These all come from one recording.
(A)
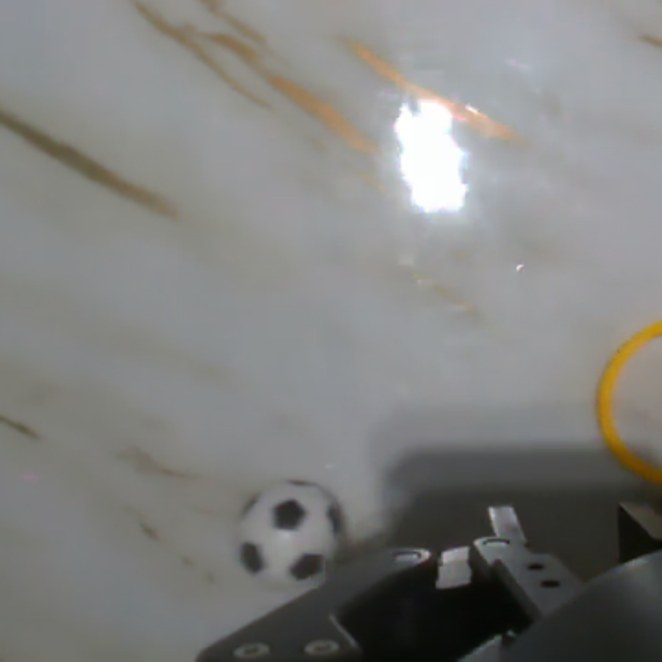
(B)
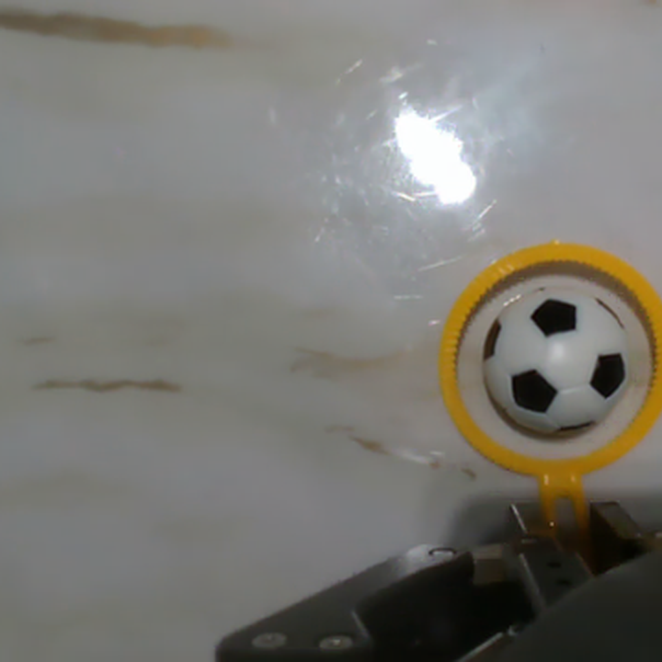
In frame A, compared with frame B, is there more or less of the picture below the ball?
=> less
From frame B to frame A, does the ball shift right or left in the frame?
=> left
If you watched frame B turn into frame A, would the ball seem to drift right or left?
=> left
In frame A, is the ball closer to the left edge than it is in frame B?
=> yes
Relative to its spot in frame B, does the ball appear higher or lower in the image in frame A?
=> lower
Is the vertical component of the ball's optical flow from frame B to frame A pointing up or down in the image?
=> down
